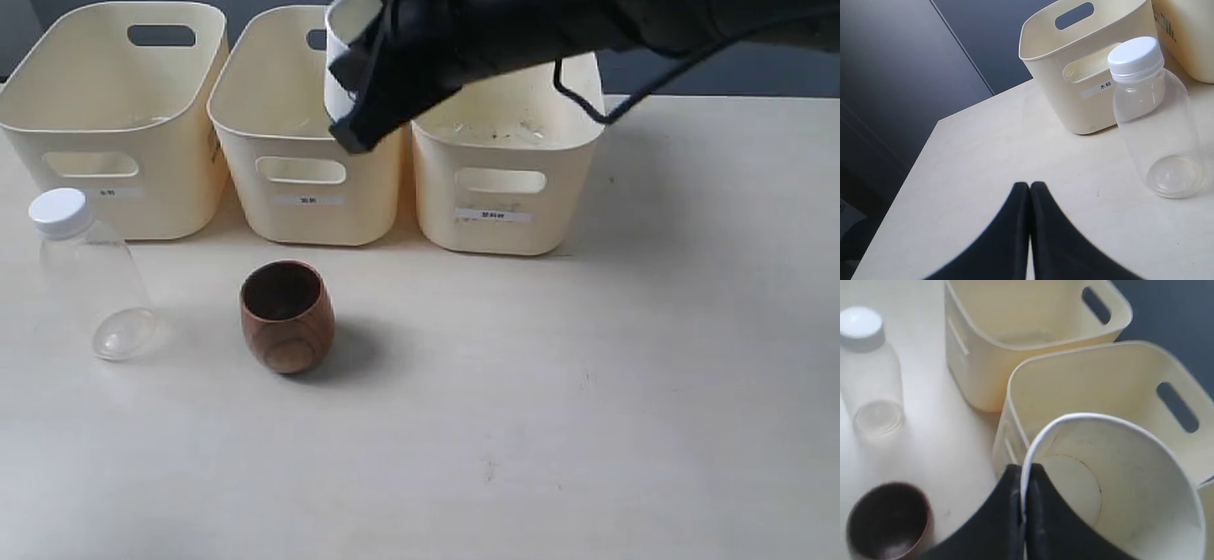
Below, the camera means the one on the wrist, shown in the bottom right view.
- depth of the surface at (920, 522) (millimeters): 296
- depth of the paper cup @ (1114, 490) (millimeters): 153
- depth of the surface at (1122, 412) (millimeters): 457
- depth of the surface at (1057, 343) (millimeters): 328
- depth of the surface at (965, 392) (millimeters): 401
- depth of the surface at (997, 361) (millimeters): 315
